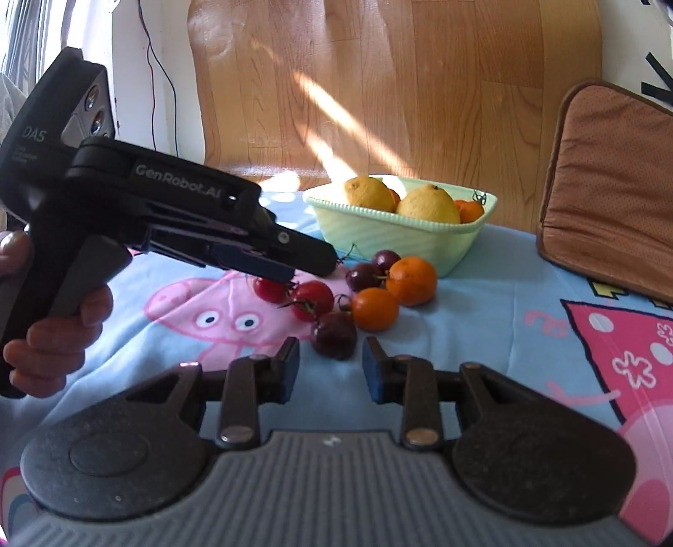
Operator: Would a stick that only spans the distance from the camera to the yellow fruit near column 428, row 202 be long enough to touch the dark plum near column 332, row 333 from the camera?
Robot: Yes
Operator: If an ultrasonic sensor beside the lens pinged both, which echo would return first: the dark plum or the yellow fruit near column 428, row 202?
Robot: The dark plum
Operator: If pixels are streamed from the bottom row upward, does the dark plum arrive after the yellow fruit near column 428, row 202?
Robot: No
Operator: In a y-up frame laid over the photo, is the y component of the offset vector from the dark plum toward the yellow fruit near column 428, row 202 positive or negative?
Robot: Positive
